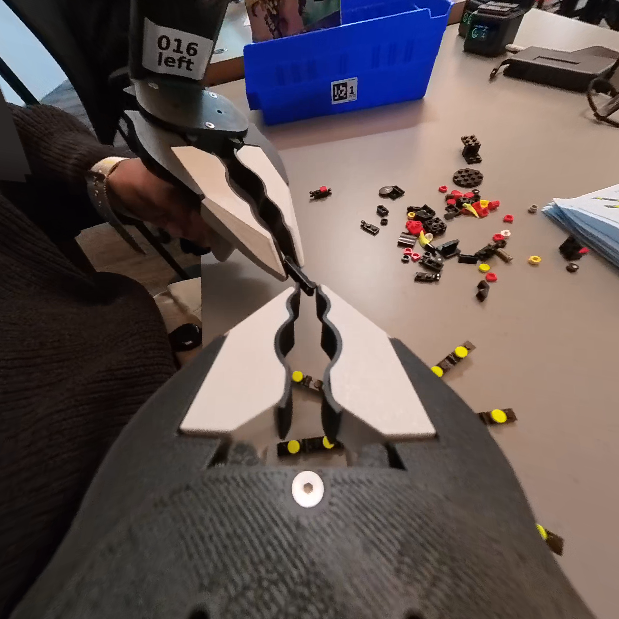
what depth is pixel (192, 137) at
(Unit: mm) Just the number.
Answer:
166
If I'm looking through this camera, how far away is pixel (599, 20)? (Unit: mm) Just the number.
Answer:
1519
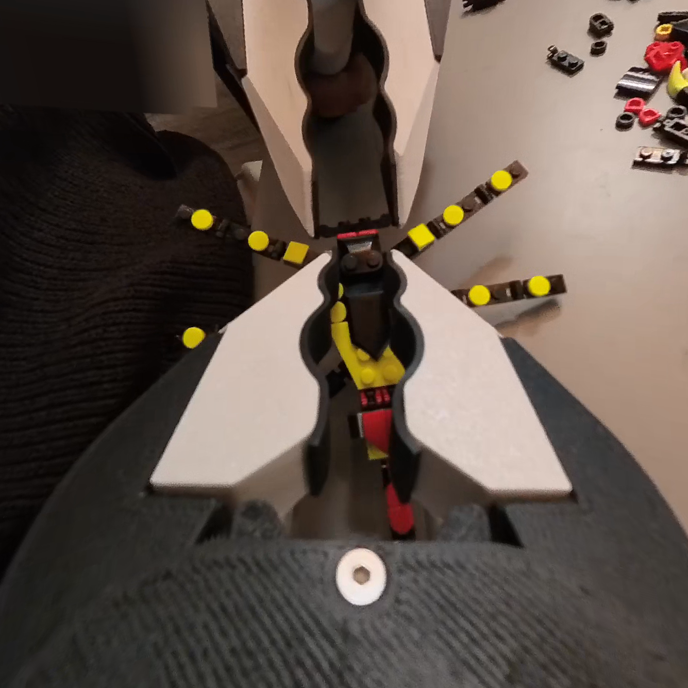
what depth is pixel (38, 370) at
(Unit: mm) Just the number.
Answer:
184
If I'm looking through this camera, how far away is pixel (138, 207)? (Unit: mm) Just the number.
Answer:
238
